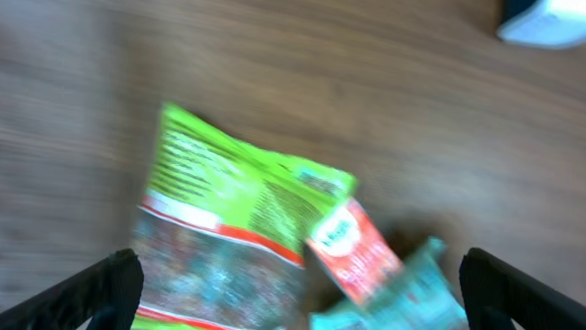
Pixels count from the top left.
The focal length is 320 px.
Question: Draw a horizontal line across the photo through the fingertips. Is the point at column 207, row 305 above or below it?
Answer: Below.

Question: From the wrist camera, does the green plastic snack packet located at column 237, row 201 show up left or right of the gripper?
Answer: left

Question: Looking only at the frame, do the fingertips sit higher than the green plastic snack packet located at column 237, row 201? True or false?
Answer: False.

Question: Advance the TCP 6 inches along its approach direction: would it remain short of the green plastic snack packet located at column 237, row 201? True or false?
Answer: False.

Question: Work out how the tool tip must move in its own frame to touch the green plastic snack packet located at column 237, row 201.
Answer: Left by 1.7 inches; down by 2.0 inches; forward by 4.2 inches.

